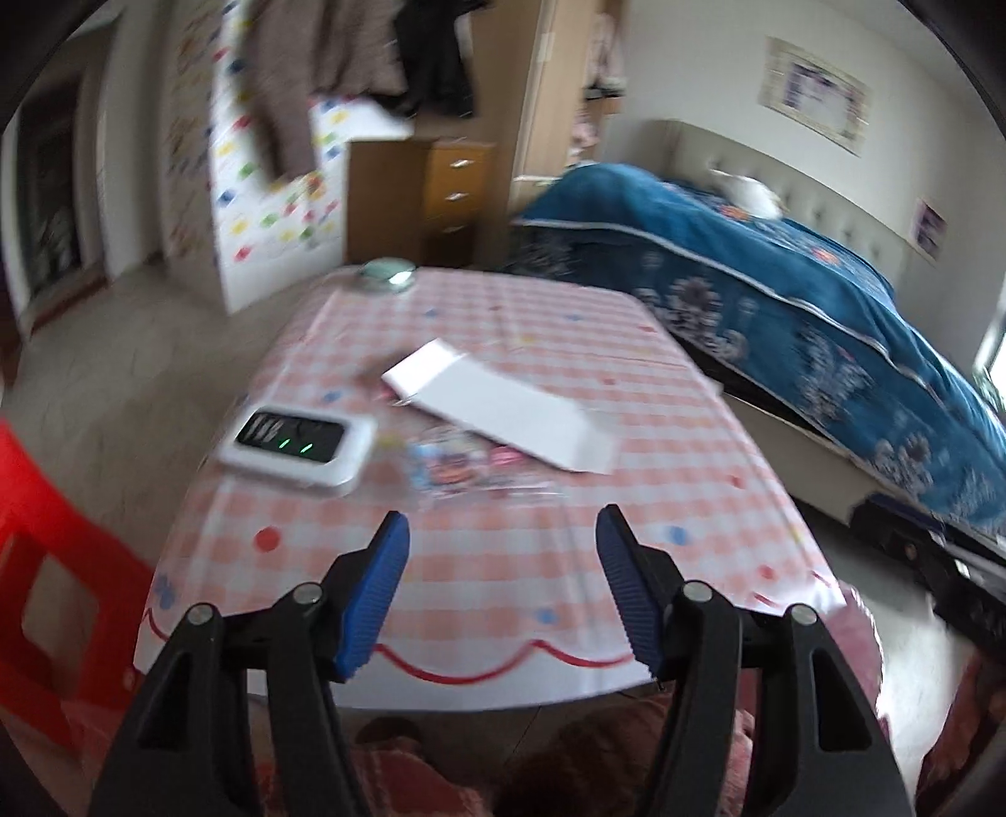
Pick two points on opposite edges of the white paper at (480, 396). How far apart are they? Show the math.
True size ≈ 16.9 cm
Edges: (398, 362), (615, 452)
Apparent size = √((615 − 398)² + (452 − 362)²) = 235 px
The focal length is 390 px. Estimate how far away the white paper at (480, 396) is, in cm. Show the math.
Depth = focal length × true size / apparent size = 390 × 16.9 / 235 = 28.0 cm
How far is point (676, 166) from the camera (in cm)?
181.5
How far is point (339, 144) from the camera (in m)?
1.16
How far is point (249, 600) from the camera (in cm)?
14.2
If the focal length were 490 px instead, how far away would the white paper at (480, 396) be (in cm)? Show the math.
Depth = focal length × true size / apparent size = 490 × 16.9 / 235 = 35.2 cm
